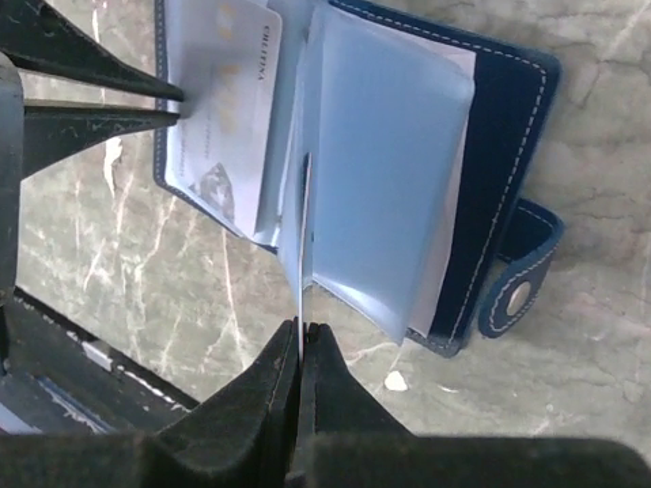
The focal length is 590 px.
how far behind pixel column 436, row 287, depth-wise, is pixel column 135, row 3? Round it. 2 in
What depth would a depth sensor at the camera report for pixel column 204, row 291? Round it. 11 in
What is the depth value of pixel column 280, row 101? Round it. 8 in
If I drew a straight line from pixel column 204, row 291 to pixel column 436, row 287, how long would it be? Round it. 5 in
